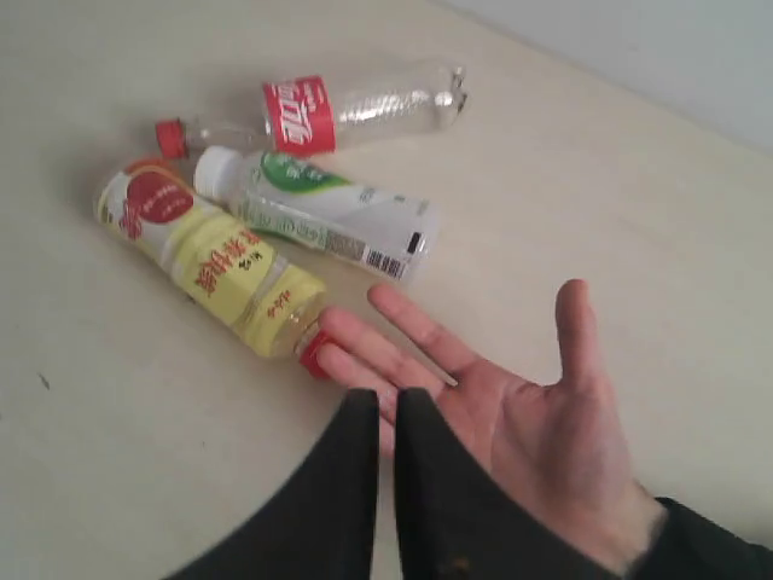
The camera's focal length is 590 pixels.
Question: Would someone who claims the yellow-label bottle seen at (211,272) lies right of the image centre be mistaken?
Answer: yes

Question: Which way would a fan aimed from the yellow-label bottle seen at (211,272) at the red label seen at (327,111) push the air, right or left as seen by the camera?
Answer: right

